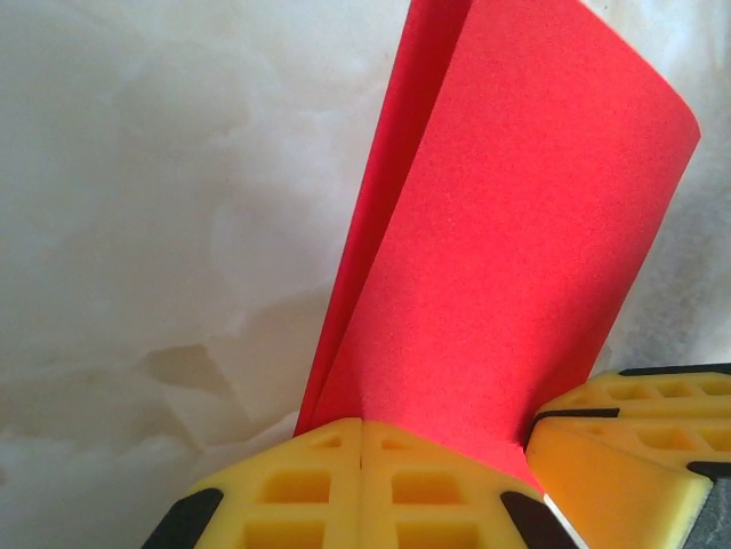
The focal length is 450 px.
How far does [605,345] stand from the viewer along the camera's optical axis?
138mm

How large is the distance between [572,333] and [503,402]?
29mm

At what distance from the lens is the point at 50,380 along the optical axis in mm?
61

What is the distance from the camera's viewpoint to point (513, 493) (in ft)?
0.207

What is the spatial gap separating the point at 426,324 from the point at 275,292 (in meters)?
0.035

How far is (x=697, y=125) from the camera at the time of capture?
12.8 cm

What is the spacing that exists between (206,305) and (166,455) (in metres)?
0.026

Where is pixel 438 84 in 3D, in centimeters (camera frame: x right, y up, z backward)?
(1.4, 3.4, -7.9)

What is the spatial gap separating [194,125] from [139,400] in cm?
4.2

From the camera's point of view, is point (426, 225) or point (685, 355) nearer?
point (426, 225)

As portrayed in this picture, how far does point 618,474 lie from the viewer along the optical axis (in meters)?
0.100

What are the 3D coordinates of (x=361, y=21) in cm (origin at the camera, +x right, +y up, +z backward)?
(0.1, 4.0, -6.9)

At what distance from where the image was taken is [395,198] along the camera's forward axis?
8.1 cm

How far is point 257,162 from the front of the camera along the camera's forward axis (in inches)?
2.65

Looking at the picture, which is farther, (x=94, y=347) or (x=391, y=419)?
(x=391, y=419)

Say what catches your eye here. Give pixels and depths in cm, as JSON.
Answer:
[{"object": "paper", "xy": [503, 286], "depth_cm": 10.4}, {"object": "table", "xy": [137, 206], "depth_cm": 6.1}]

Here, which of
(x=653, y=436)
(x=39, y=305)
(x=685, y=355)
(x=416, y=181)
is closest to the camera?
(x=39, y=305)

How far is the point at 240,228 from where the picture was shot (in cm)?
6.9
